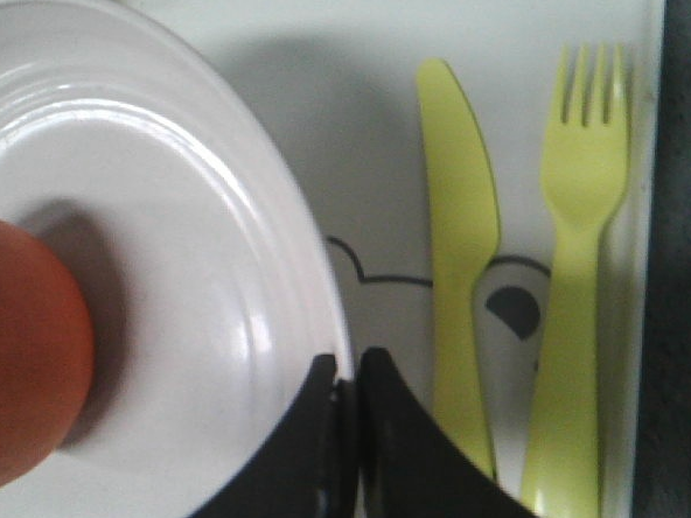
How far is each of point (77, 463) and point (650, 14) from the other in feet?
0.71

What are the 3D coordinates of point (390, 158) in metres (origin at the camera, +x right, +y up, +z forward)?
(0.016, 0.037, 0.208)

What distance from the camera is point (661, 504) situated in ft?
0.55

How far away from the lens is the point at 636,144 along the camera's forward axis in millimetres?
173

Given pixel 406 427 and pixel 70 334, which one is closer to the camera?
pixel 406 427

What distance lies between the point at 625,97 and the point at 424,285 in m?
0.09

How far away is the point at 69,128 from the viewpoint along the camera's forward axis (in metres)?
0.16

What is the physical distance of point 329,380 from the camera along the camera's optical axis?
100mm

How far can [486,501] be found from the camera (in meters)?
0.07

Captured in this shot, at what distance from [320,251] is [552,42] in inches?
4.93

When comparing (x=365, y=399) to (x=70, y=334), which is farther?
(x=70, y=334)

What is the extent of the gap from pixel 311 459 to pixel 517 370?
0.393 feet

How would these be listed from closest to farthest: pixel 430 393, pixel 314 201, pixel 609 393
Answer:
pixel 609 393, pixel 430 393, pixel 314 201

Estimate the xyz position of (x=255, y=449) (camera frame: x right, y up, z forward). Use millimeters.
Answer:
(-23, -48, 147)

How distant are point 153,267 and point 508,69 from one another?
0.13 meters

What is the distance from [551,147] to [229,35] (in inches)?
5.59

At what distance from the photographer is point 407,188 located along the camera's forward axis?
20.4cm

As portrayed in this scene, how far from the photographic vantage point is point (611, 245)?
0.570 feet

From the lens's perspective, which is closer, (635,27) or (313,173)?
(635,27)

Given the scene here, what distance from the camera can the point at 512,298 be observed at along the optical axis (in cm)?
18.5

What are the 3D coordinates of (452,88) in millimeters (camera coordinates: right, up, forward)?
(38, 60, 201)

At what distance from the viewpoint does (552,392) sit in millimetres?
173

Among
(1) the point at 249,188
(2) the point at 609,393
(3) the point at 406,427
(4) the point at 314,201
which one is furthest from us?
(4) the point at 314,201
